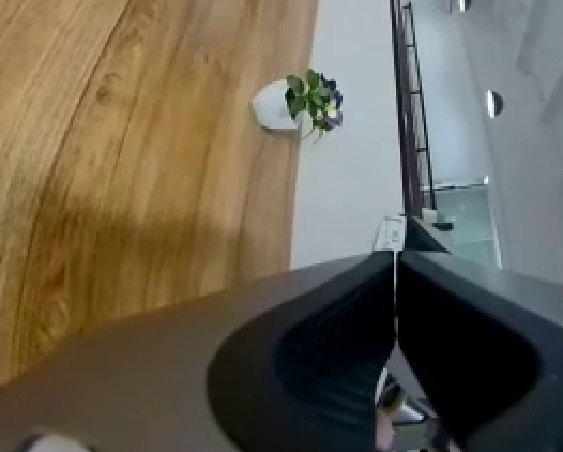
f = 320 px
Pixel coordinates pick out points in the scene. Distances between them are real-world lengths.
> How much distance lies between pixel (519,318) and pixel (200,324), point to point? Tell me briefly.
Around 7.5 cm, point to point.
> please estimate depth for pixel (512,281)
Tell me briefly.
It's 7.7 cm away.
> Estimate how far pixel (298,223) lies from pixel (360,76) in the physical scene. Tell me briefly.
I get 33.6 cm.
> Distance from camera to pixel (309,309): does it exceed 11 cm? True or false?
False
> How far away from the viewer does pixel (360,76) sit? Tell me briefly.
About 62.7 cm.
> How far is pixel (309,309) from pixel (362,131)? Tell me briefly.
Approximately 57.6 cm.
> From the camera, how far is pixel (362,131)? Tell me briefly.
Its depth is about 60.8 cm.
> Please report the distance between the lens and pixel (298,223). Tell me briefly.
Its depth is about 63.8 cm.
